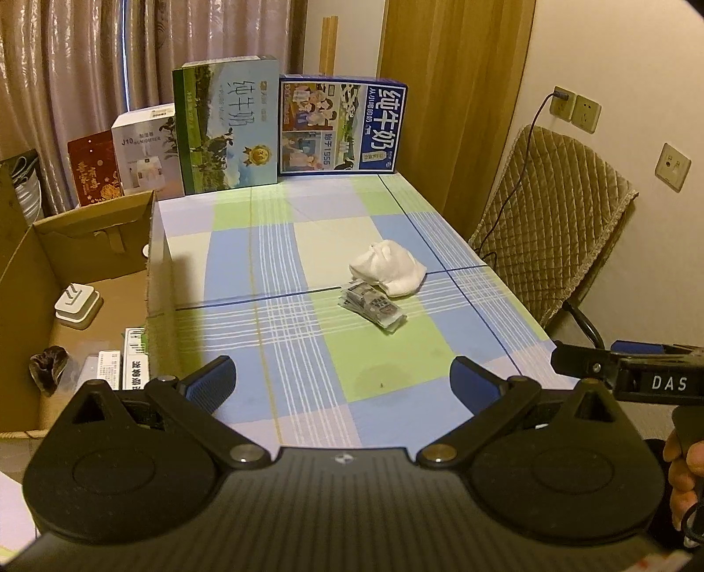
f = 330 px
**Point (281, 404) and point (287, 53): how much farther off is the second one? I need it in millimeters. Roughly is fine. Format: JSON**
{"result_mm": 915}

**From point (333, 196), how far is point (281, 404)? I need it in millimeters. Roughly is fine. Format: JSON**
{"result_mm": 463}

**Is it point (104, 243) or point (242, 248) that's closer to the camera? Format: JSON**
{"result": "point (104, 243)"}

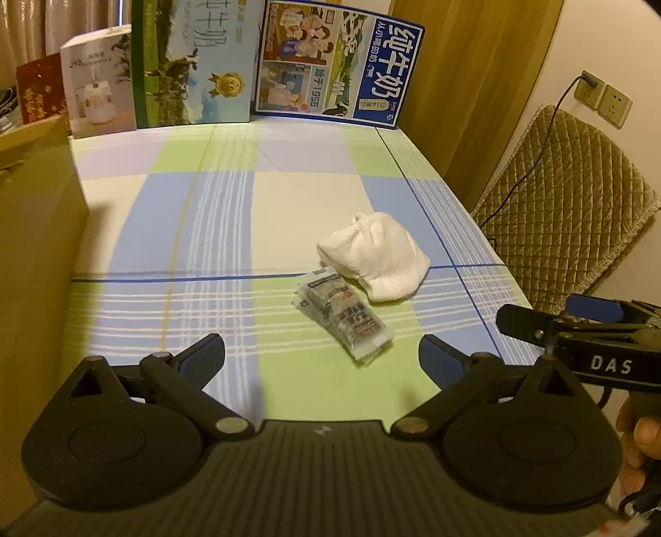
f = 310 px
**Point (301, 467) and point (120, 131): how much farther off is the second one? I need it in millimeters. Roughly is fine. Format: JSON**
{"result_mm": 371}

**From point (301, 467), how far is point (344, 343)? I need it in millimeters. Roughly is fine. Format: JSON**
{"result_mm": 184}

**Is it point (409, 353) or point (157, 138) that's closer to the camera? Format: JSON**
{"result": "point (409, 353)"}

